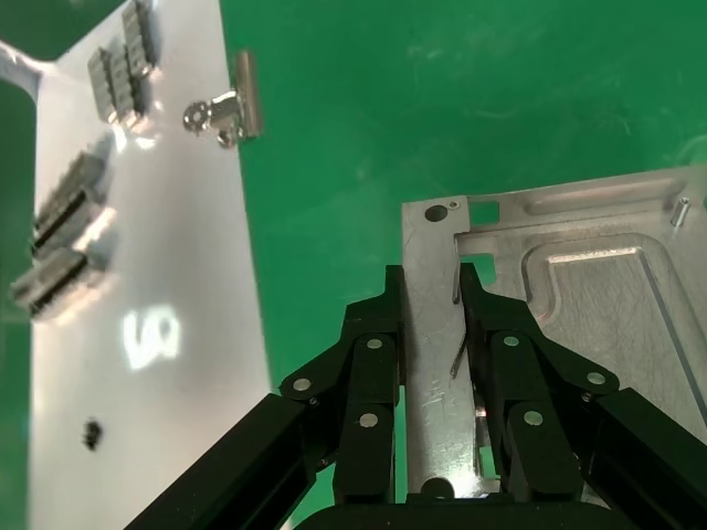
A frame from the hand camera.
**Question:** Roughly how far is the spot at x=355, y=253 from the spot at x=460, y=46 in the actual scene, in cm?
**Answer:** The straight-line distance between the spot at x=355, y=253 and the spot at x=460, y=46 is 14.5 cm.

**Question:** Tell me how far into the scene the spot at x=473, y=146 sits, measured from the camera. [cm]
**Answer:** The depth of the spot at x=473, y=146 is 28.1 cm.

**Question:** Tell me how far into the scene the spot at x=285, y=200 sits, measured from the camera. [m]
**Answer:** Along the camera's viewing axis, the spot at x=285, y=200 is 0.345 m out.

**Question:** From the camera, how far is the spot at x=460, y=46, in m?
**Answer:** From where the picture was taken, the spot at x=460, y=46 is about 0.295 m away.

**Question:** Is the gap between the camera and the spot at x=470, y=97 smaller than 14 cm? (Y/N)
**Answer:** N

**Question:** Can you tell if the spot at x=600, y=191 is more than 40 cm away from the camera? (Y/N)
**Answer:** N

